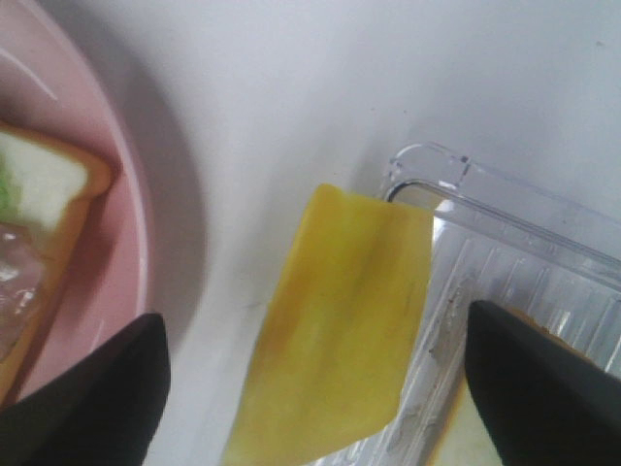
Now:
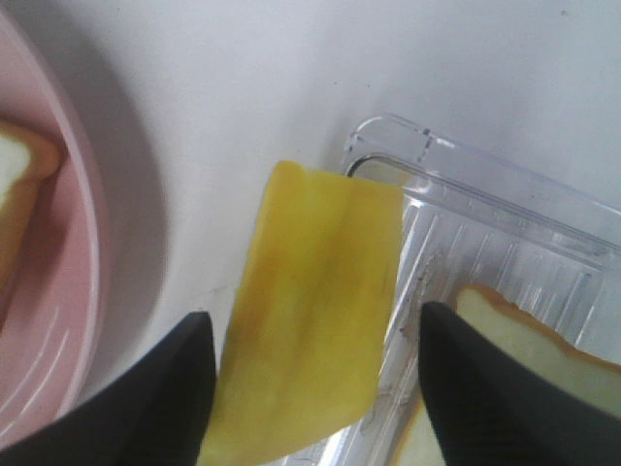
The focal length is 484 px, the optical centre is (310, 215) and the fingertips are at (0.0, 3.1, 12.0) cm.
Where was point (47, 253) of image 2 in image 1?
[94, 267]
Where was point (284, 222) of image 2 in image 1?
[320, 242]
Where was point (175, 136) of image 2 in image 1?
[217, 156]
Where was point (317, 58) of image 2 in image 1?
[356, 85]
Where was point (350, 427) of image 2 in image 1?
[375, 444]
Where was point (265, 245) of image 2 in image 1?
[299, 262]
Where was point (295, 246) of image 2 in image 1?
[328, 263]
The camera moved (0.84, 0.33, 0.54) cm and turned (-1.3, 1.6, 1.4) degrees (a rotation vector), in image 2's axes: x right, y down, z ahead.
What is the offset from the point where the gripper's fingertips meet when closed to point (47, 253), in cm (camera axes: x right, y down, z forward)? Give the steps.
In image 1: (94, 267)
Lens distortion: small
Without the rotation = (94, 267) rotated by (1.3, -1.6, -1.4) degrees = (79, 262)
Disparity in x = 79 - 47 = 32 px
Pixels from centre = 79 - 310 = -231 px
Depth = (focal length * move right - pixels from centre * move ahead) / disparity = (484 * 0.84 - (-231) * 0.54) / 32 = (406.56 - (-124.74)) / 32 = 531.3 / 32 = 16.6 cm
Right of the camera = (x - centre x) * depth / focal length = (47 - 310) * 16.6 / 484 = -9.0 cm
Down from the camera = (y - centre y) * depth / focal length = (253 - 215) * 16.6 / 484 = 1.3 cm
From the fingertips = (right, down, depth) - fingertips = (-9.0, 1.3, 16.6) - (0.0, 3.1, 12.0) = (-9.0, -1.8, 4.6) cm
Would closing now pinch that exact spot? no
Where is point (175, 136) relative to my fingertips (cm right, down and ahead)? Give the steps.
In image 1: (217, 156)
Lens distortion: small
Without the rotation = (217, 156) rotated by (1.3, -1.6, -1.4) degrees = (201, 147)
Disparity in x = 201 - 175 = 26 px
Pixels from centre = 201 - 310 = -109 px
Depth = (focal length * move right - pixels from centre * move ahead) / disparity = (484 * 0.84 - (-109) * 0.54) / 26 = (406.56 - (-58.86)) / 26 = 465.42 / 26 = 17.9 cm
Right of the camera = (x - centre x) * depth / focal length = (175 - 310) * 17.9 / 484 = -5.0 cm
Down from the camera = (y - centre y) * depth / focal length = (136 - 215) * 17.9 / 484 = -2.9 cm
From the fingertips = (right, down, depth) - fingertips = (-5.0, -2.9, 17.9) - (0.0, 3.1, 12.0) = (-5.0, -6.0, 5.9) cm
Would closing now pinch that exact spot? no
